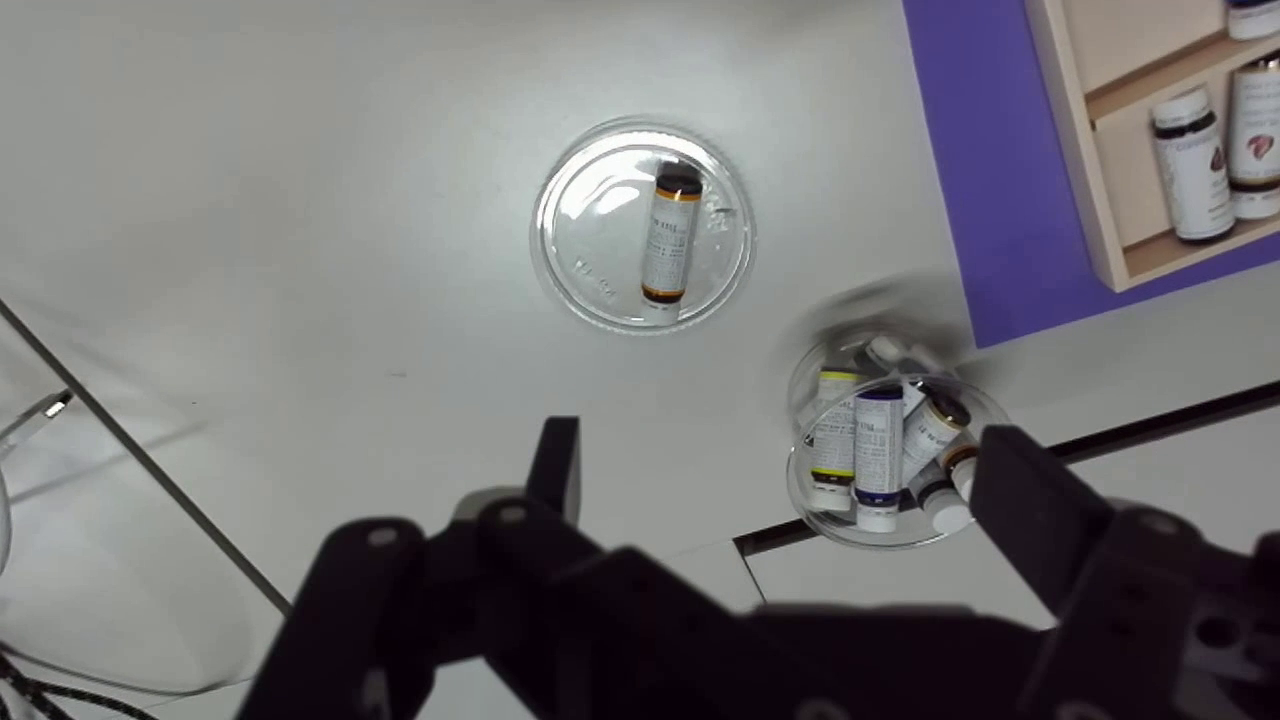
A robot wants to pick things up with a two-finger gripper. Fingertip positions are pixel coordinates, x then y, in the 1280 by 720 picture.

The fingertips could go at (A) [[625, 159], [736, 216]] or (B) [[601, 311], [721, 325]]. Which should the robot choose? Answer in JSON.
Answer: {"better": "A", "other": "slips"}

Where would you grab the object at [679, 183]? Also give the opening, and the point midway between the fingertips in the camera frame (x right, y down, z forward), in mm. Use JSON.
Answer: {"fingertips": [[625, 245], [709, 256]], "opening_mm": 46, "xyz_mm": [13, -61, 400]}

